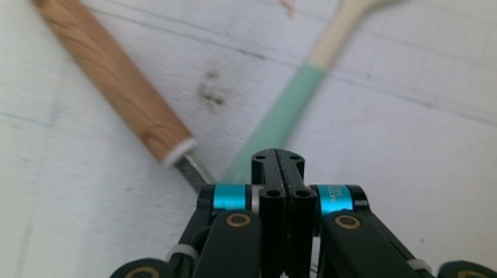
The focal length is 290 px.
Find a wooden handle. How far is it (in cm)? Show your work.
Position in the image: (141, 106)
Edges: (97, 86), (130, 59)
Size in pixels = √((130 - 97)² + (86 - 59)²) = 43 px
Actual size ≈ 2.1 cm
Depth = focal length · actual size / size in pixels = 290 · 2.1 / 43 = 14.2 cm
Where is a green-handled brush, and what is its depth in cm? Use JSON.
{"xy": [271, 135], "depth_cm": 14.8}
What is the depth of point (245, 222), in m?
0.068
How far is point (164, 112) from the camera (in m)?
0.137
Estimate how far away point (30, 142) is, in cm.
15.6
